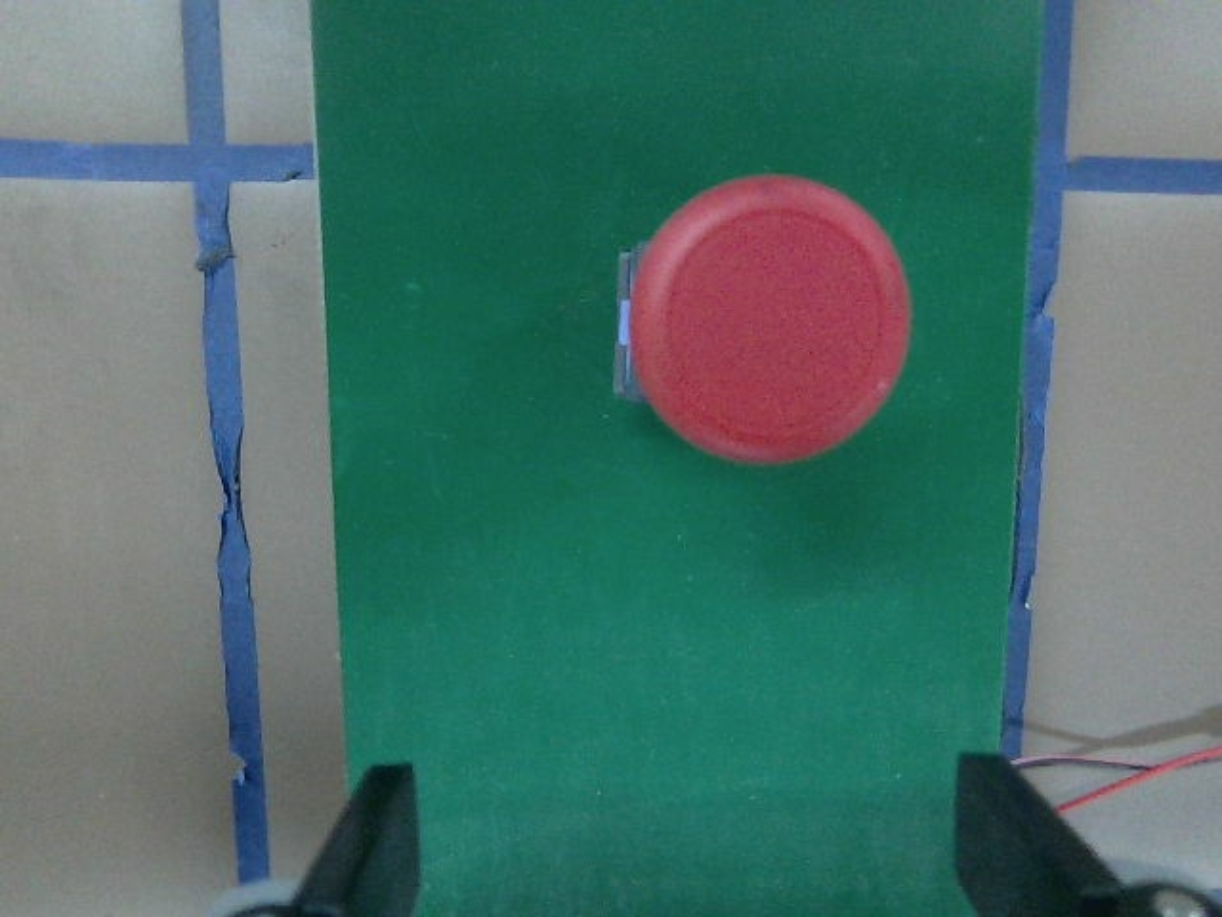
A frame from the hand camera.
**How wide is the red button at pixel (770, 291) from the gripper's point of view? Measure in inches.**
1.9 in.

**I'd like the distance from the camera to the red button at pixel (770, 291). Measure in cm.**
15.0 cm.

